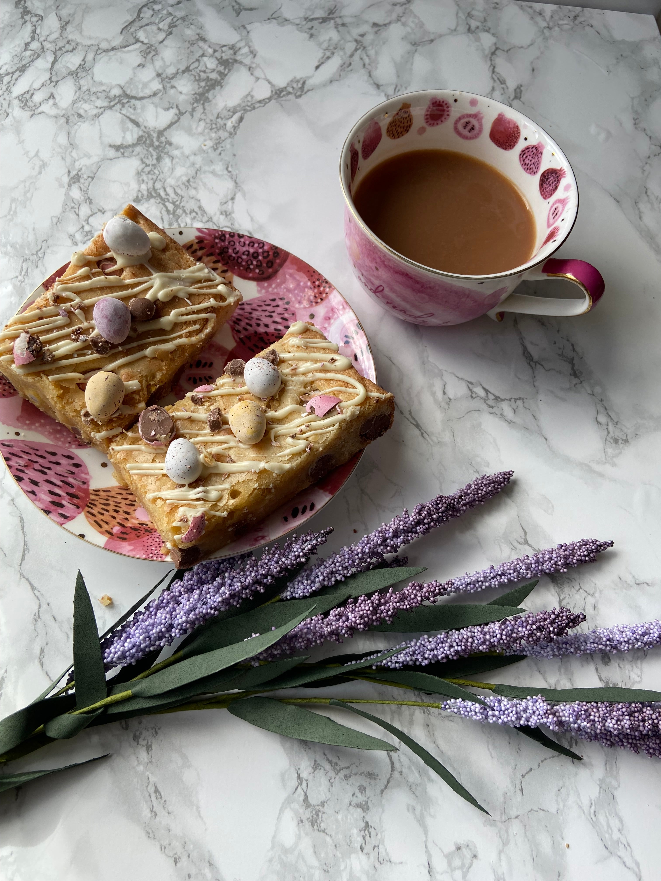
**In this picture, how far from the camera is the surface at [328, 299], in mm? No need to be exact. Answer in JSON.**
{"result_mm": 432}

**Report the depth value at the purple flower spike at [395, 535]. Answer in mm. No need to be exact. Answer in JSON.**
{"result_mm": 393}

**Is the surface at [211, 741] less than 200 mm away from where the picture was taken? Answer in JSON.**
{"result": false}

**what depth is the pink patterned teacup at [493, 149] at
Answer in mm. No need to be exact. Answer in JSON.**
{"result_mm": 431}

